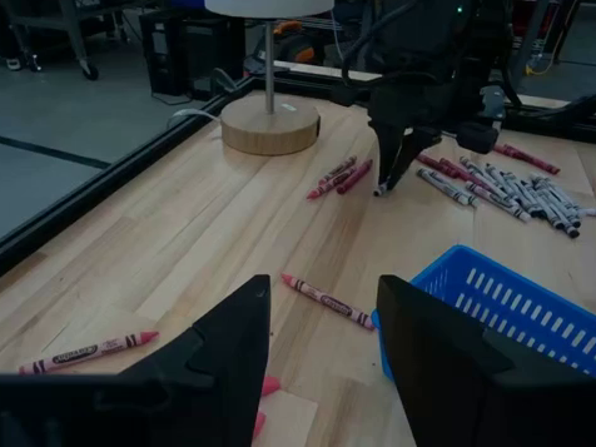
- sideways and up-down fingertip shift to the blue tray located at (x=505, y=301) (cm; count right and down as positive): [14.3, 9.7]
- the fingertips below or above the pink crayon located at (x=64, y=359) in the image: above
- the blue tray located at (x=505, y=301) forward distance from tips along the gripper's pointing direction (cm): 16.2
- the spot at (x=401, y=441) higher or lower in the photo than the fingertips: lower
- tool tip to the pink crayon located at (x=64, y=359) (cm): 25.4
